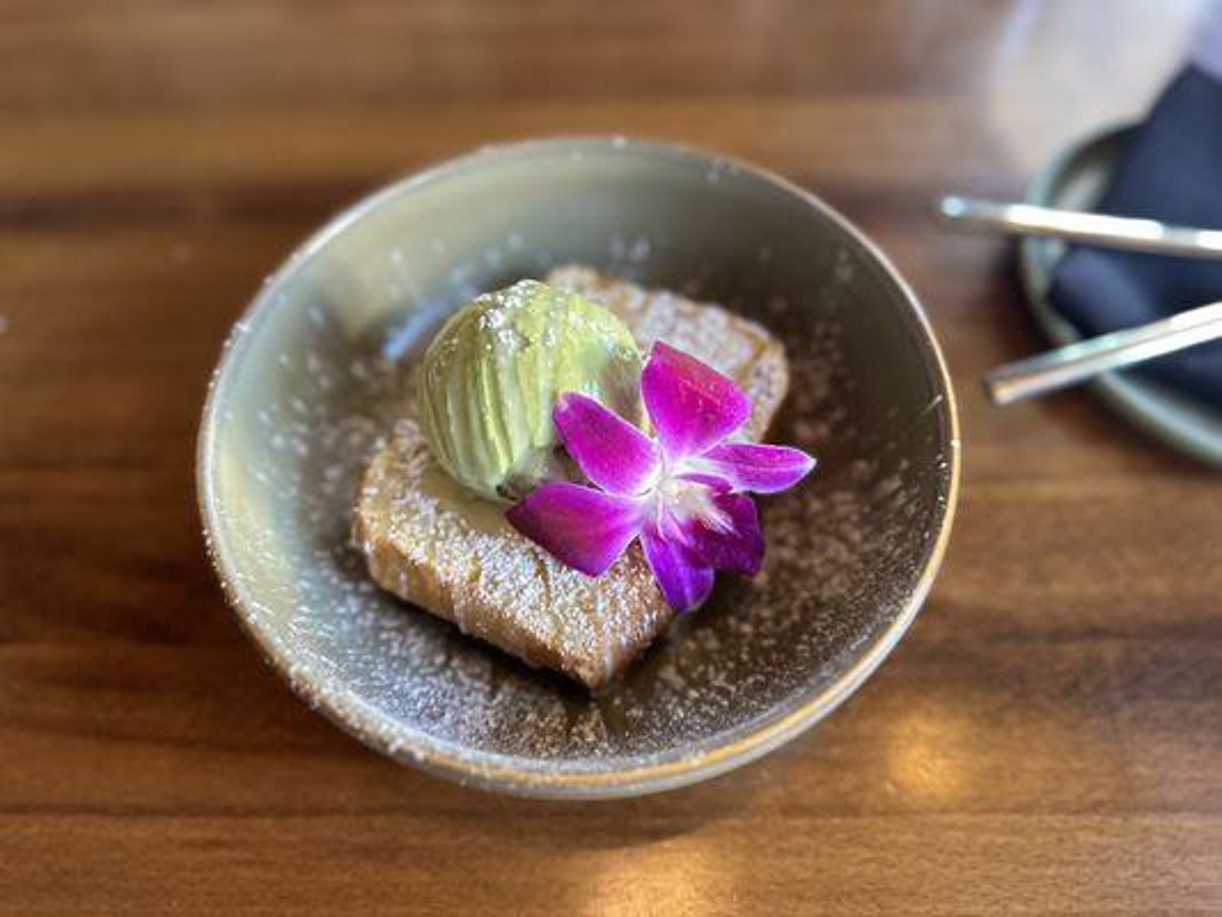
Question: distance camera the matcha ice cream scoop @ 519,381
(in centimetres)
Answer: That's 36.8cm.

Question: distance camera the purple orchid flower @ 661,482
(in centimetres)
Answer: That's 36.8cm.

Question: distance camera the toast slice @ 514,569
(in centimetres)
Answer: That's 37.4cm.

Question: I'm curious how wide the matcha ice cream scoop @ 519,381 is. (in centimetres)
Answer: Around 5.2cm across.

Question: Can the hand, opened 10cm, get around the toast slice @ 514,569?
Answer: Yes.

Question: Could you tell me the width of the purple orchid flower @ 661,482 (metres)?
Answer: It measures about 0.067m.

